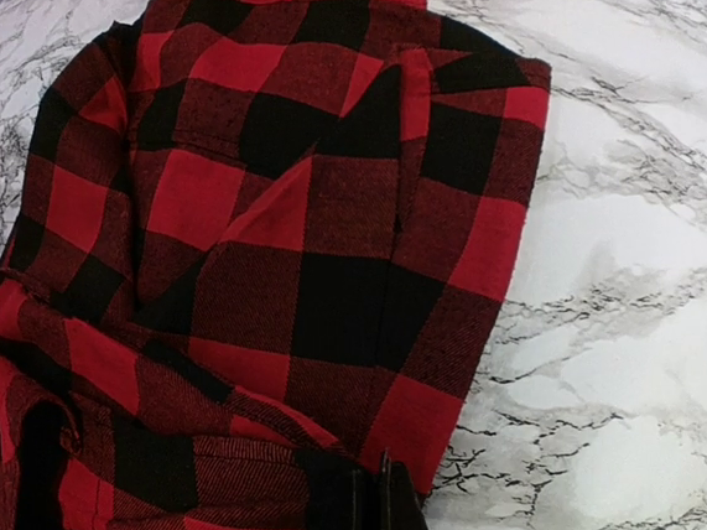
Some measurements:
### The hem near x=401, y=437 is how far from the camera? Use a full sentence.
Measured from the camera, the hem near x=401, y=437 is 14.1cm away.

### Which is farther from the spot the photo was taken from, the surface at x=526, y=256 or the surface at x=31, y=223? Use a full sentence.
Comparing how far the surface at x=526, y=256 and the surface at x=31, y=223 are from the camera, the farther is the surface at x=31, y=223.

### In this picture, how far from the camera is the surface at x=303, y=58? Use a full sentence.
The camera sees the surface at x=303, y=58 at a depth of 19.0cm.

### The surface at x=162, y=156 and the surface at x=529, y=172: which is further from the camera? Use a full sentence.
From the camera's viewpoint, the farther of the surface at x=162, y=156 and the surface at x=529, y=172 is the surface at x=162, y=156.

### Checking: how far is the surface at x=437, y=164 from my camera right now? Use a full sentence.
In camera coordinates, the surface at x=437, y=164 has a depth of 16.5cm.

